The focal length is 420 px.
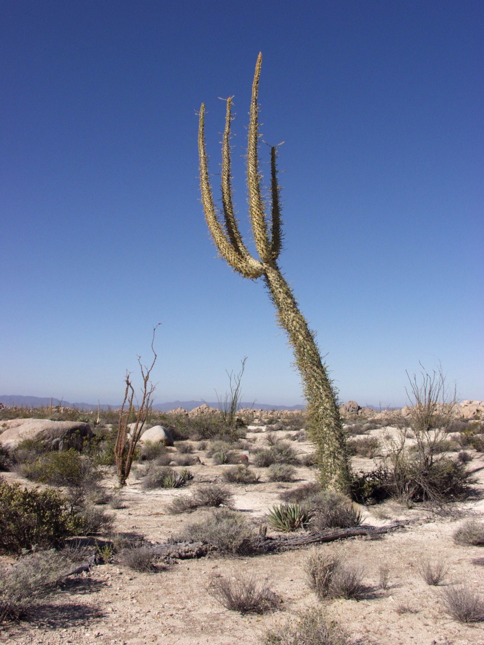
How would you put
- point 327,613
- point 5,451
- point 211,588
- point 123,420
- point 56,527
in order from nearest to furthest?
point 327,613
point 211,588
point 56,527
point 123,420
point 5,451

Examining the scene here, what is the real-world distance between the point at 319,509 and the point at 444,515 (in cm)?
227

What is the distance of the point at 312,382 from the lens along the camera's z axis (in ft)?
24.5

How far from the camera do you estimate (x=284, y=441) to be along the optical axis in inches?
763

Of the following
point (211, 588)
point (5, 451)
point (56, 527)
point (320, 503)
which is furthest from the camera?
point (5, 451)

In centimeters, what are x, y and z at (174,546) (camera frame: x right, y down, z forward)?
(-87, 289, 539)

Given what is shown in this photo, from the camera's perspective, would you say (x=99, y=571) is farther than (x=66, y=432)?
No

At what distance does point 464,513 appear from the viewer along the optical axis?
718 cm

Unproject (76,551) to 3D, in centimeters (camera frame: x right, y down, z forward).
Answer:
(-195, 269, 492)

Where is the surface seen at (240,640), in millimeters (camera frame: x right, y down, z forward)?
(-11, 2500, 3287)

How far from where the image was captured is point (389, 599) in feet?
13.3

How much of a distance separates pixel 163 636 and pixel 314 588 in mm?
1595

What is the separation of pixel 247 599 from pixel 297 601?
21.1 inches

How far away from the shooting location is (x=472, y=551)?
546 centimetres

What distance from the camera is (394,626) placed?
3.52m

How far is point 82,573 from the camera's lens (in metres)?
4.54

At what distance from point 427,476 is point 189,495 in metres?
4.76

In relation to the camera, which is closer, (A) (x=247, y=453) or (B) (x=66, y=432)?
(B) (x=66, y=432)

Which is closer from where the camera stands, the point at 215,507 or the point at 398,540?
the point at 398,540

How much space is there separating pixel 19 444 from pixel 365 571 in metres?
10.9

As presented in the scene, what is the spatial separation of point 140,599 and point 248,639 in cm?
127

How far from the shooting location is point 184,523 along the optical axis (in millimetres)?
6984

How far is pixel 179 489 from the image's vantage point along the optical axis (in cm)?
972
